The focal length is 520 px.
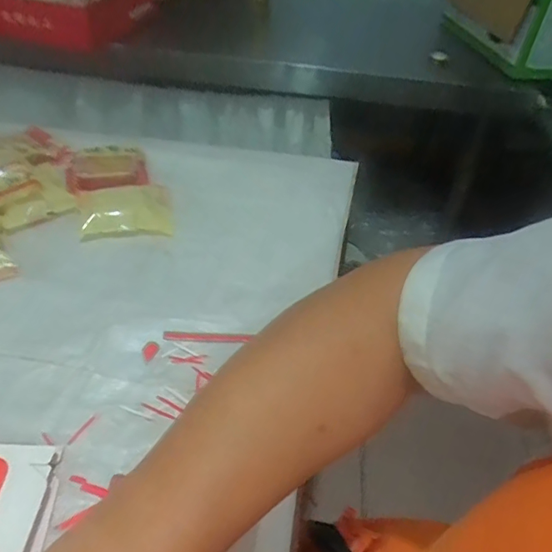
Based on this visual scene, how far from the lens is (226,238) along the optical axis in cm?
71.9

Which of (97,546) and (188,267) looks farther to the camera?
(188,267)

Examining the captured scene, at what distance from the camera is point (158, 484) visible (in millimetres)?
227

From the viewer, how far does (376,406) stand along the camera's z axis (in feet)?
0.863

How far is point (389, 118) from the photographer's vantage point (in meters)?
1.158

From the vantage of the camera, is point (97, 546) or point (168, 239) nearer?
point (97, 546)

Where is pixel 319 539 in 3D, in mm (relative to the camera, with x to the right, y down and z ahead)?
(33, 197, 387)

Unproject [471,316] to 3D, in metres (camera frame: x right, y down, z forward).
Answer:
(0.090, 0.019, 0.238)

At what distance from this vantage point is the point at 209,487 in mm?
227

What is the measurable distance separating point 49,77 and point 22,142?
1.787 ft

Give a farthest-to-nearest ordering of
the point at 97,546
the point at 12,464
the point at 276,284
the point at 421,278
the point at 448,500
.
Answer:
the point at 276,284 > the point at 448,500 > the point at 12,464 > the point at 421,278 > the point at 97,546

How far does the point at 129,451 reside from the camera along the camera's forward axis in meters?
0.484

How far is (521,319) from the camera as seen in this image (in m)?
0.221

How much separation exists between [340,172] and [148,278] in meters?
0.366

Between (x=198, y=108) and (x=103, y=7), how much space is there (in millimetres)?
278

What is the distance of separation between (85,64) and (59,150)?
0.482m

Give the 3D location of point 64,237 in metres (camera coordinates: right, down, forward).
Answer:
(-0.279, -0.051, 0.683)

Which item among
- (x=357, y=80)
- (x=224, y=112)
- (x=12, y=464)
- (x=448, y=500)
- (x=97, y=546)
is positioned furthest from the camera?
(x=224, y=112)

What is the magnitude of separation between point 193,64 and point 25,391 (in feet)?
2.785

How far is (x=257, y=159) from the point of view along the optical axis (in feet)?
2.818

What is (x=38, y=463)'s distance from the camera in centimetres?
45.3

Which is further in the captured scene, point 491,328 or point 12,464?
point 12,464

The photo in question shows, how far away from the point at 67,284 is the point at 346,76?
2.411 ft
